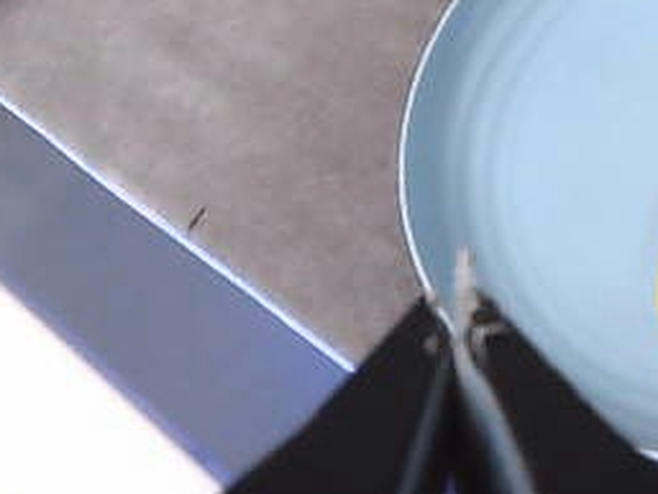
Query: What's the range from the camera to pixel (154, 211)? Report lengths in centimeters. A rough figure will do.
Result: That's 42 cm.
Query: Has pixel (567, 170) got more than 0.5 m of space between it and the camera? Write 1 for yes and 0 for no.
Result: 0
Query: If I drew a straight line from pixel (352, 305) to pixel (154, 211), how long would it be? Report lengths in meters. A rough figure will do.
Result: 0.09 m or so.
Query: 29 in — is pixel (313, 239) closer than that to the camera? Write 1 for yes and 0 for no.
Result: 1
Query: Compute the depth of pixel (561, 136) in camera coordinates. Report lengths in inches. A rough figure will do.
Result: Looks like 14 in.
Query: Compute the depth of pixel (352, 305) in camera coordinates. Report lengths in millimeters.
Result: 364 mm from the camera.
